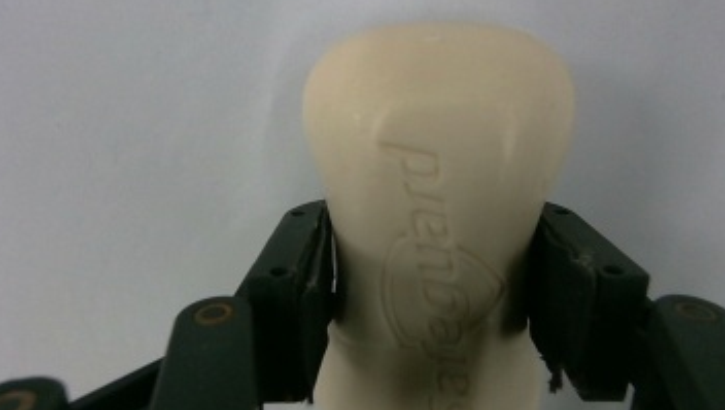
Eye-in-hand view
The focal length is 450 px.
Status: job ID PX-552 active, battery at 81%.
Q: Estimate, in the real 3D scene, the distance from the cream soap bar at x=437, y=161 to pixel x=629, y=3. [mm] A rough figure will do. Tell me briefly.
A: I'd say 57 millimetres.
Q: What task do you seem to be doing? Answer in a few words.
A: Gripping a bar of soap.
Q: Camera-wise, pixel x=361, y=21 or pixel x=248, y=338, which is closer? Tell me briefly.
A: That's pixel x=248, y=338.
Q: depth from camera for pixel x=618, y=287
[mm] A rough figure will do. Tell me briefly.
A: I'd say 67 millimetres.
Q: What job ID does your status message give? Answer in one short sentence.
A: The job ID is PX-552.
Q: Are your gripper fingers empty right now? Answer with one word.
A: No
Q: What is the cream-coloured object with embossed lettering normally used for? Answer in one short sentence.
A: It is normally used for washing hands or the body.
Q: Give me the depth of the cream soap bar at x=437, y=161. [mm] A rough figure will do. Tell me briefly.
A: Close to 76 millimetres.
